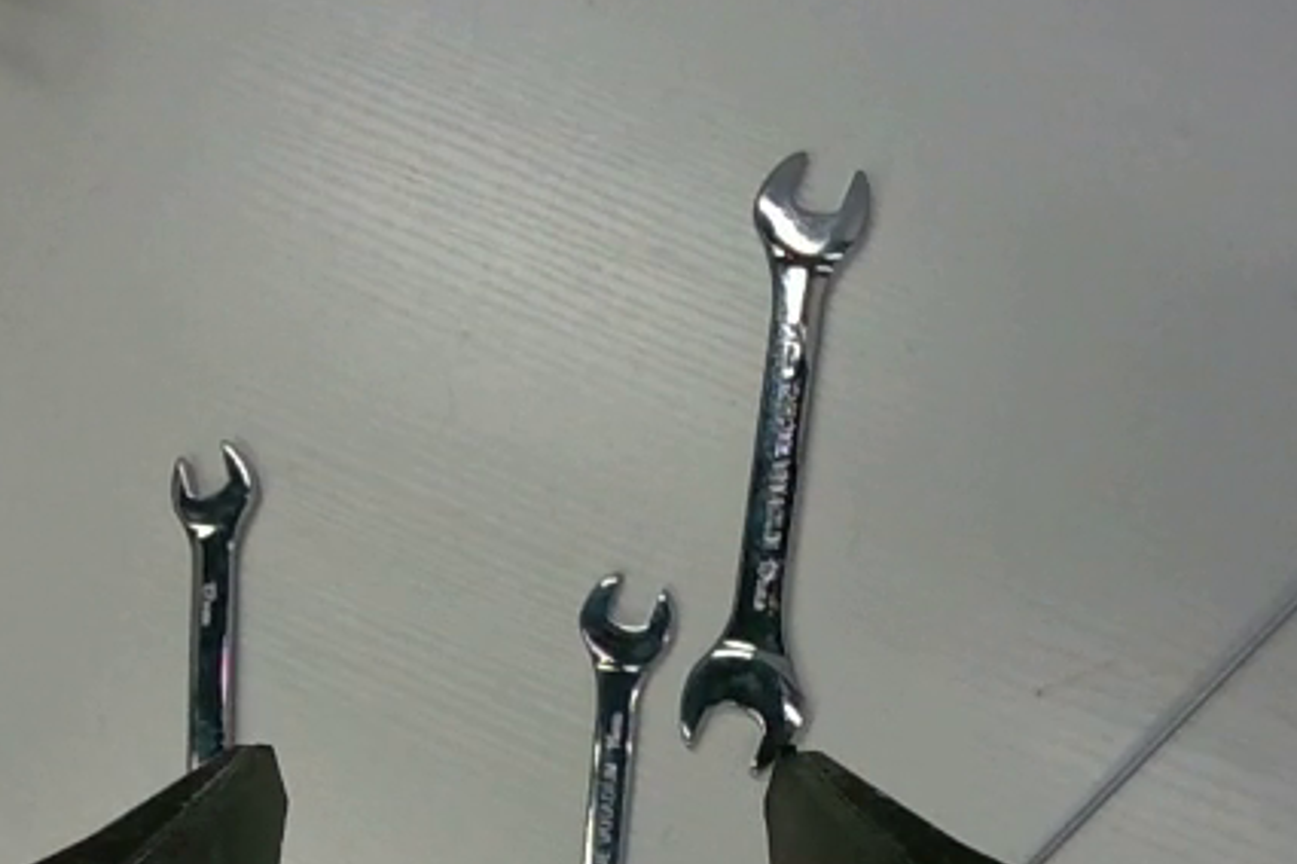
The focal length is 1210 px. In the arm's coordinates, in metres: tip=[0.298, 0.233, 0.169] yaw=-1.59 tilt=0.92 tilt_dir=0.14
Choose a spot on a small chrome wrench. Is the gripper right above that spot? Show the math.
Small chrome wrench: at (212, 520)
Going straight down, the gripper lands at: (663, 718)
Gap right in the image ≈ -0.126 m
Gap up in the image ≈ 0.056 m
Image right, in the arm's axes = (cos(yaw), sin(yaw)) = (cos(-1.59), sin(-1.59)) = (-0.019, -1.000)
Image up, in the arm's axes = (-sin(yaw), cos(yaw)) = (1.000, -0.019)
Move = gap right × image right + gap up × image up = -0.126 × (-0.019, -1.000) + 0.056 × (1.000, -0.019) = (0.058, 0.125) m
Target = tip + move = (0.298, 0.233) + (0.058, 0.125) = (0.356, 0.358) m
Distance to move = √(0.058² + 0.125²) = 0.138 m
Lined up (within 0.02 m)? 0.138 ≥ 0.02, so no
